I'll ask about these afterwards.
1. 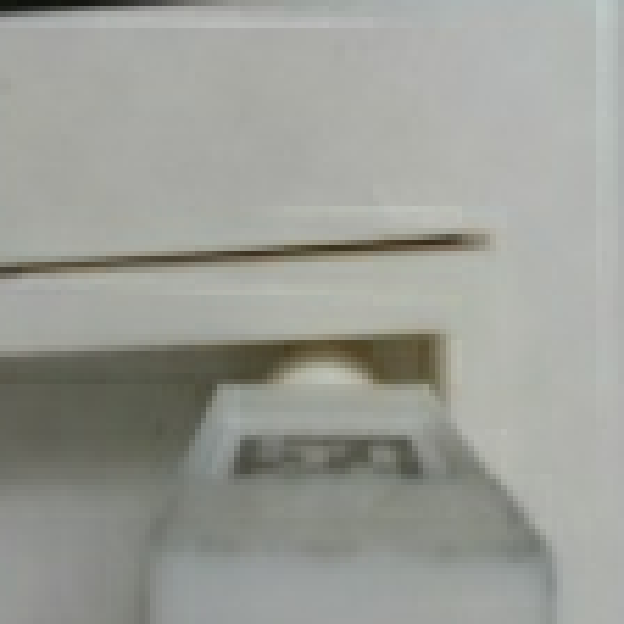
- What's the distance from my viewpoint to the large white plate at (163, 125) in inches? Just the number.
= 4.9
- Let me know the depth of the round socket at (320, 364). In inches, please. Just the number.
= 5.1
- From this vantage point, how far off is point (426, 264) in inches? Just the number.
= 4.9
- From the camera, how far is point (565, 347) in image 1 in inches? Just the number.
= 4.9
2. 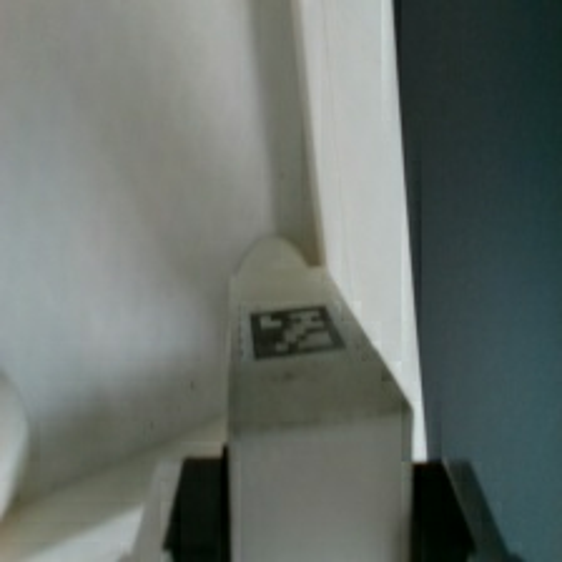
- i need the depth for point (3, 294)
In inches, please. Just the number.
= 5.7
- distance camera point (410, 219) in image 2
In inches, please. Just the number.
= 6.2
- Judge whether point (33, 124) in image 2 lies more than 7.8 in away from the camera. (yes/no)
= no
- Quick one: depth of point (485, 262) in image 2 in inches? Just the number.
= 6.4
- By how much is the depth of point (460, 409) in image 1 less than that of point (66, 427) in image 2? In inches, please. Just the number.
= 1.1
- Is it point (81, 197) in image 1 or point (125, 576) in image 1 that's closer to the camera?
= point (81, 197) in image 1
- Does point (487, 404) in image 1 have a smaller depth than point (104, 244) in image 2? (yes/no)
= yes
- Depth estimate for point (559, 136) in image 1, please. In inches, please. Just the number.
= 4.9
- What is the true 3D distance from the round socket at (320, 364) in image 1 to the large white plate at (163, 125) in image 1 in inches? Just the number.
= 1.2
